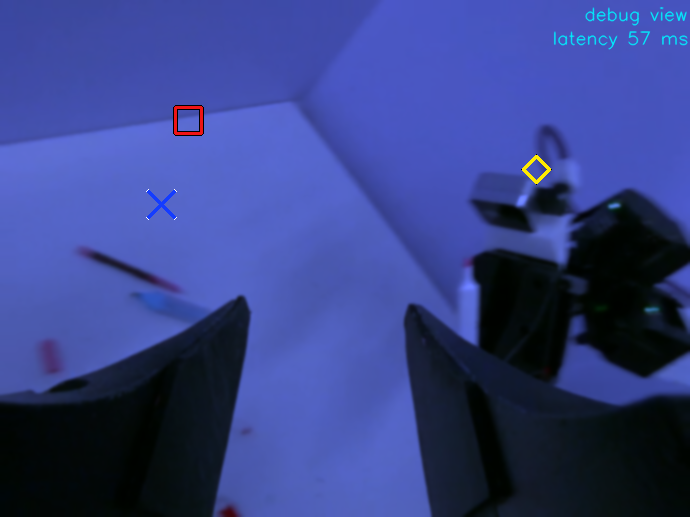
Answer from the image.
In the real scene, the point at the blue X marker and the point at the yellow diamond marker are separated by 60.0 centimetres, point to point.
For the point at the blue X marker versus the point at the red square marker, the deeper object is the point at the red square marker.
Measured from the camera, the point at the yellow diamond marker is 72.1 centimetres away.
